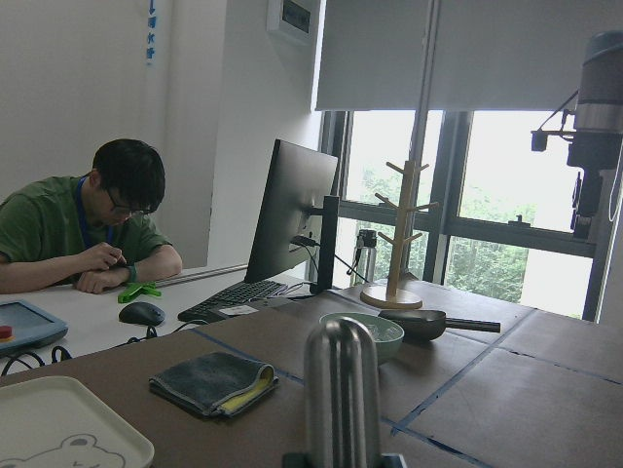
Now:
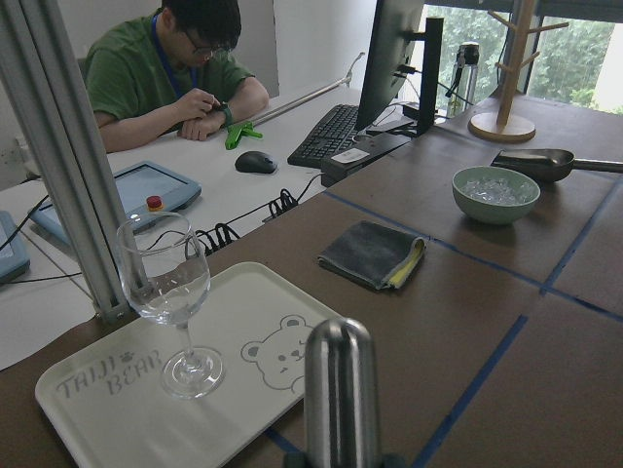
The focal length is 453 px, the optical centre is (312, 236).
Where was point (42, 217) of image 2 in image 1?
out of view
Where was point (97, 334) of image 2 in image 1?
out of view
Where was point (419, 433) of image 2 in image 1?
out of view
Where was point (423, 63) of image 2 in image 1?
[321, 236]
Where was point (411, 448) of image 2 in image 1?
out of view
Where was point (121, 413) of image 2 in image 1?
out of view
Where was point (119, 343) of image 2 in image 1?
out of view
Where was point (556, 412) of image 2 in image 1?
out of view
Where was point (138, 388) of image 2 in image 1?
out of view
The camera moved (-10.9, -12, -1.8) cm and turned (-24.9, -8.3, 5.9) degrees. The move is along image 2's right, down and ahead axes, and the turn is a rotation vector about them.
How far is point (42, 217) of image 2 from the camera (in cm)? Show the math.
Same point in image 1: out of view, so can't triangulate
Depth ~ 96.2 cm
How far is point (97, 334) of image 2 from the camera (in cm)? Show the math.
Same point in image 1: out of view, so can't triangulate
Depth ~ 58.8 cm
